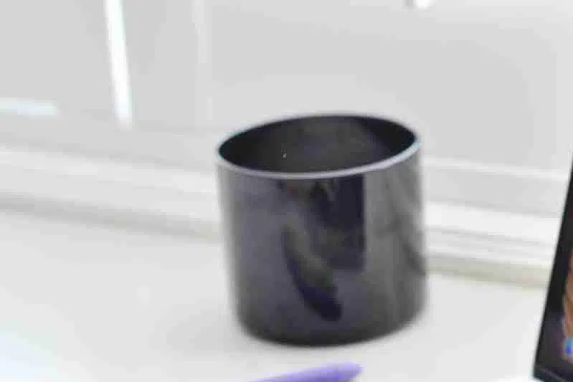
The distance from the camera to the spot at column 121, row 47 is 118.9 centimeters.
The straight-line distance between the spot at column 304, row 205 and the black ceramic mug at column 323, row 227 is 1.4 centimeters.
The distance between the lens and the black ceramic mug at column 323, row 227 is 98.3 centimeters.
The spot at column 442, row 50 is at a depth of 111.6 centimeters.
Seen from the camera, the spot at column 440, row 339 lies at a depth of 102.7 centimeters.
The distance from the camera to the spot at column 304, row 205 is 97.7 centimeters.
